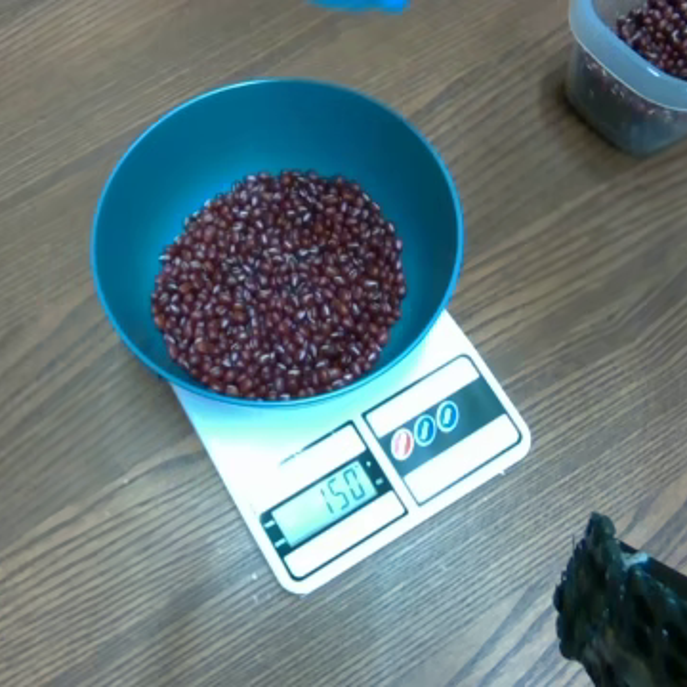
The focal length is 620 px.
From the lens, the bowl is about 29 centimeters away.
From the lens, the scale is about 32 centimeters away.
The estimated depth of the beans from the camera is 32 centimeters.
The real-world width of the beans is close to 13 centimeters.
